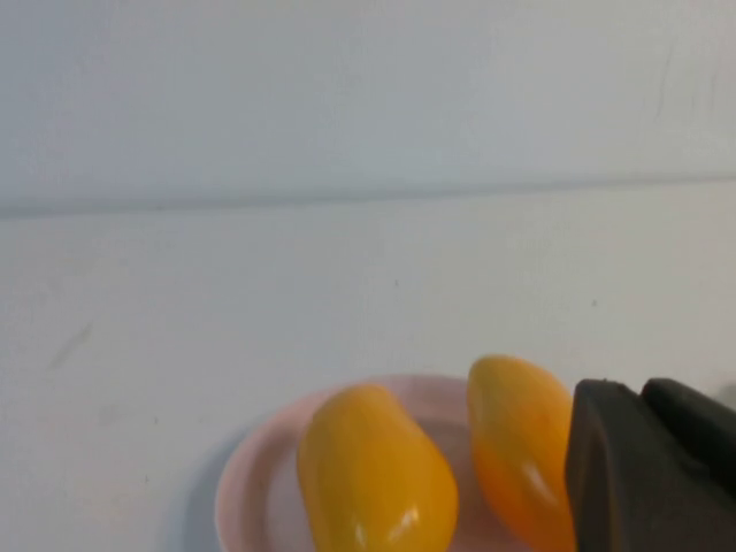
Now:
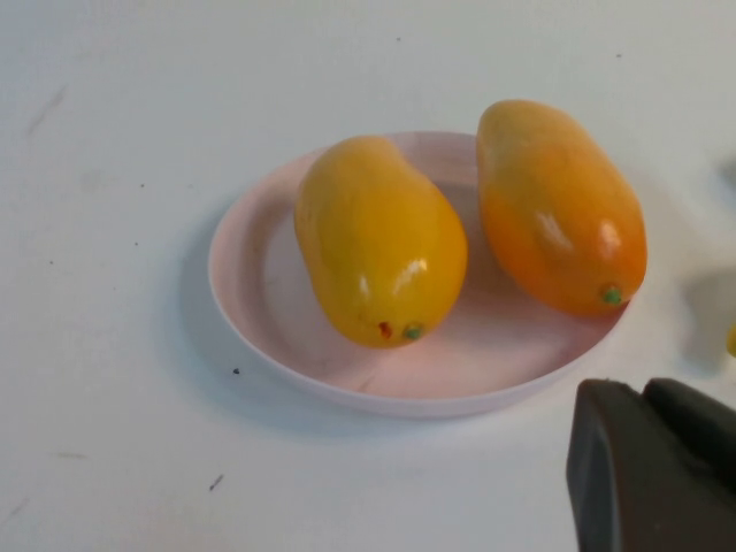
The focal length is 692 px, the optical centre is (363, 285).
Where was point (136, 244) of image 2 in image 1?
[146, 478]
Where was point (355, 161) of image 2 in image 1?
[356, 411]
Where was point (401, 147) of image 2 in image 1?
[399, 388]
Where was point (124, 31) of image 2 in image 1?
[153, 270]
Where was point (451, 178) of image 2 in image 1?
[445, 419]
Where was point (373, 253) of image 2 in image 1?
[369, 504]
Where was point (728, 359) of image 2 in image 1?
out of view
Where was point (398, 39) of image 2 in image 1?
[397, 284]
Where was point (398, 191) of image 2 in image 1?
[394, 443]
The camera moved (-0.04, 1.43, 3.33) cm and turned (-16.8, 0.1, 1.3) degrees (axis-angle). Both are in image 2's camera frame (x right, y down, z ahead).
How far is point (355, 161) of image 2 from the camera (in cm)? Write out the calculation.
In image 1: (356, 411)
Lens distortion: small
Corrected for the turn = (356, 411) rotated by (16.8, -0.1, -1.3) degrees = (355, 207)
Disparity in y = 207 - 161 = 46 px
Pixels from centre = 207 - 285 = -78 px
Depth = (focal length * move down - pixels from centre * move ahead) / disparity = (692 * 1.43 - (-78) * 3.33) / 46 = (989.56 - (-259.74)) / 46 = 1249.3 / 46 = 27.2 cm
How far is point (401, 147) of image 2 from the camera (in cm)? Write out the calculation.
In image 1: (399, 388)
Lens distortion: small
Corrected for the turn = (399, 388) rotated by (16.8, -0.1, -1.3) degrees = (398, 183)
Disparity in y = 183 - 147 = 36 px
Pixels from centre = 183 - 285 = -102 px
Depth = (focal length * move down - pixels from centre * move ahead) / disparity = (692 * 1.43 - (-102) * 3.33) / 36 = (989.56 - (-339.66)) / 36 = 1329.22 / 36 = 36.9 cm
